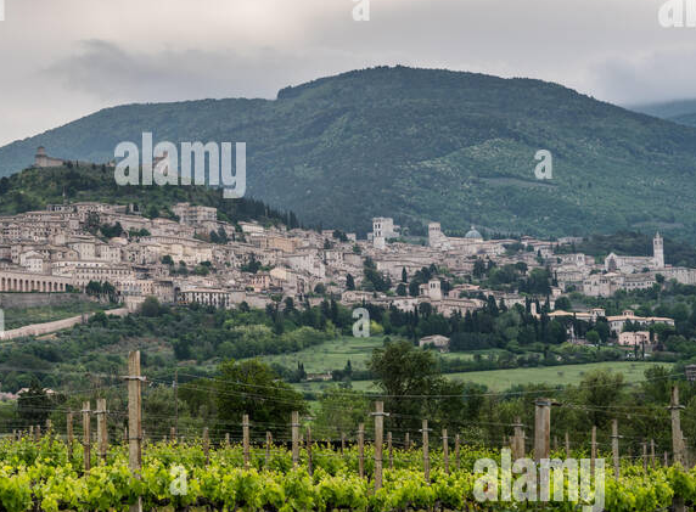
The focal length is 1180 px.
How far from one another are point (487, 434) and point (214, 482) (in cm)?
4086

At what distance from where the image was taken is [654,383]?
76.0 meters

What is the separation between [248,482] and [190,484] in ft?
3.30

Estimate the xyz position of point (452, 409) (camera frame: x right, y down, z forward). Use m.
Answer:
(5.46, 8.24, 65.06)

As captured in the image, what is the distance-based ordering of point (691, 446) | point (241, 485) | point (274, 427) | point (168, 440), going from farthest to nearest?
point (691, 446) > point (274, 427) > point (168, 440) > point (241, 485)

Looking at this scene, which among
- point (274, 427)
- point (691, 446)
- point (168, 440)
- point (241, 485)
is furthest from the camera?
point (691, 446)

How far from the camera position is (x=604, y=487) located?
1614 cm

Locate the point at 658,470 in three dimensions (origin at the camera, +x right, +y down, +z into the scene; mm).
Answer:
(5391, 3762, 21850)

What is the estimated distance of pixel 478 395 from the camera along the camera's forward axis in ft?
229

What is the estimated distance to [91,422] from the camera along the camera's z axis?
166 feet

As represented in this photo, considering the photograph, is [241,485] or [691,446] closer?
[241,485]

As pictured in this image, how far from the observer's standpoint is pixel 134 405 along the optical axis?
13295 millimetres

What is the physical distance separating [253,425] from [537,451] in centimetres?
4269

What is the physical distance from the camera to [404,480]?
18.3m

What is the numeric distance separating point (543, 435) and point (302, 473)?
4.59m

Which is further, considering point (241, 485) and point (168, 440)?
point (168, 440)

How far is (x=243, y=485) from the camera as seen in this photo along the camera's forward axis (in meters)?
15.3

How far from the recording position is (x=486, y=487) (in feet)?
47.6

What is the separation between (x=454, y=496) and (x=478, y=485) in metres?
5.06

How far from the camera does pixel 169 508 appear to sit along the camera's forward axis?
78.3ft

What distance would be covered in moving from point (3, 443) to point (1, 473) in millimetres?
22021

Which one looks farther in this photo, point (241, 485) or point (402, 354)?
point (402, 354)

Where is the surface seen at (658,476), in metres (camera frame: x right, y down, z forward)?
(4.84, 3.48, 19.63)
